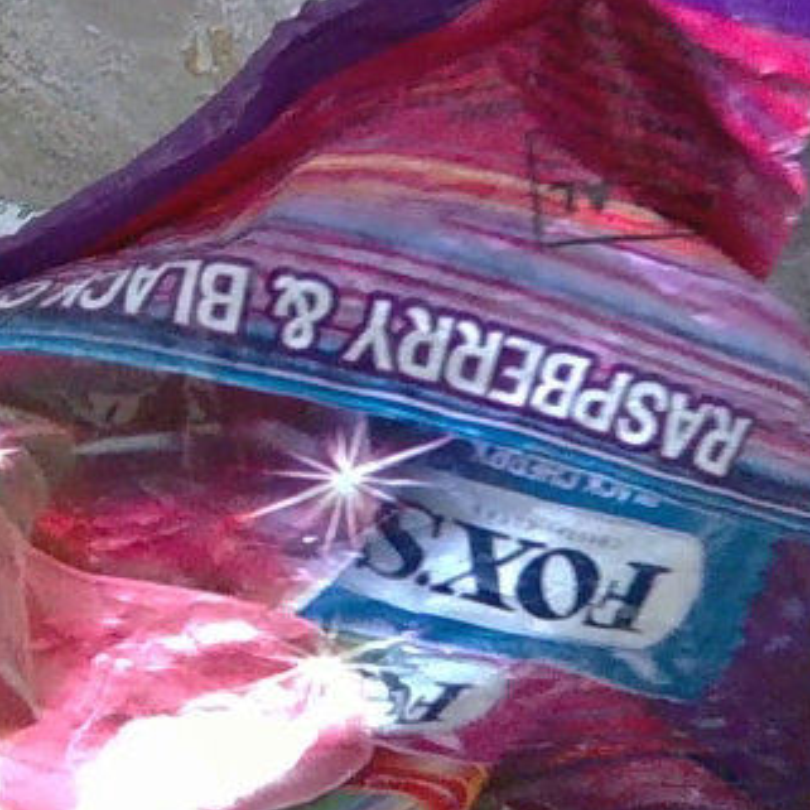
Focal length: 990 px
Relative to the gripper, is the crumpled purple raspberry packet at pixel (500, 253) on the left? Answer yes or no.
No.

